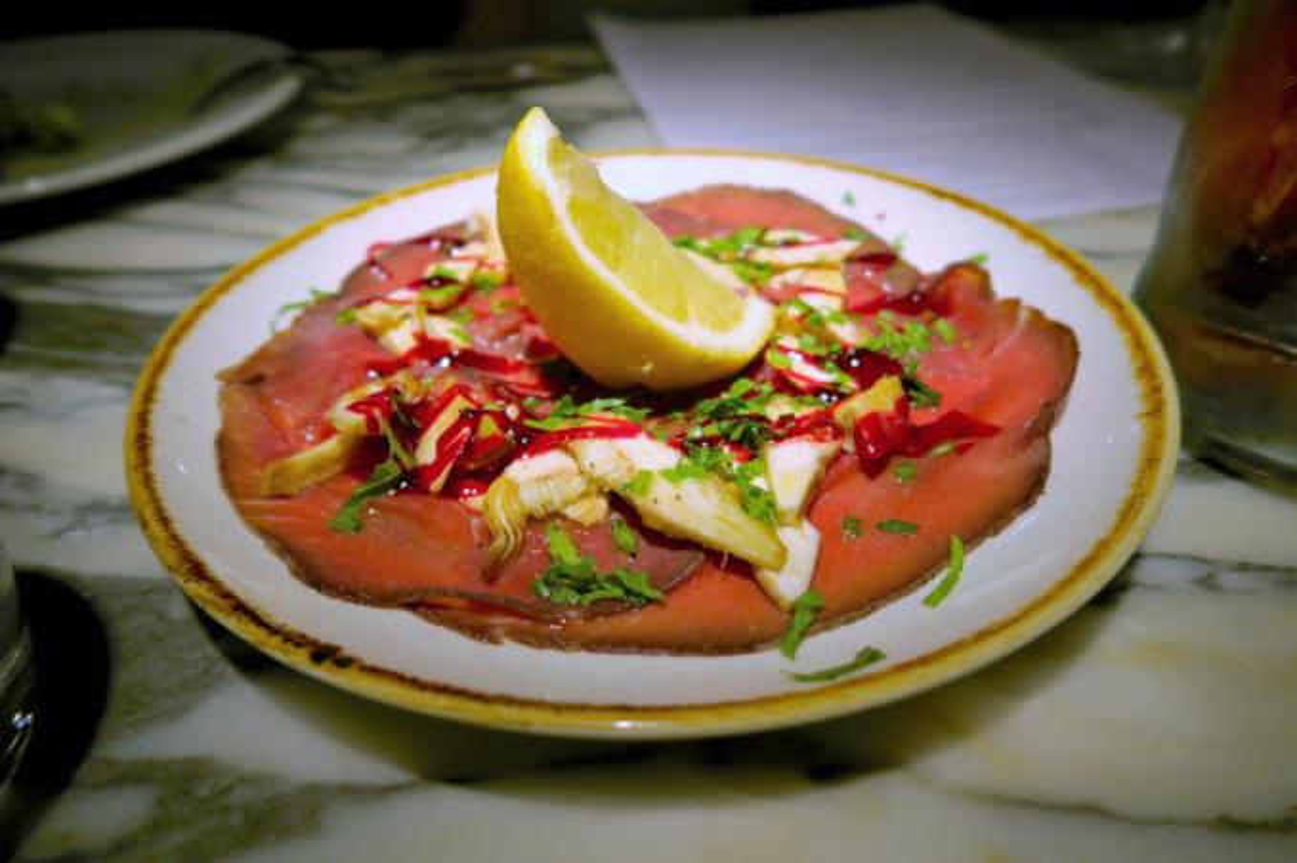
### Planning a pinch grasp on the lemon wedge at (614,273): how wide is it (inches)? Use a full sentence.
The lemon wedge at (614,273) is roughly 1.4 inches across.

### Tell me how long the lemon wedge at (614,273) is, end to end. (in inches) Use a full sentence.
The real-world length of the lemon wedge at (614,273) comes to approximately 2.8 inches.

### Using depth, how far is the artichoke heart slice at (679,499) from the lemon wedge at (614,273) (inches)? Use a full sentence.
From the artichoke heart slice at (679,499) to the lemon wedge at (614,273) it is 2.3 inches.

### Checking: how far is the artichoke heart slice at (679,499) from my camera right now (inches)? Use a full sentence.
The distance from the camera to the artichoke heart slice at (679,499) comes out to 10.6 inches.

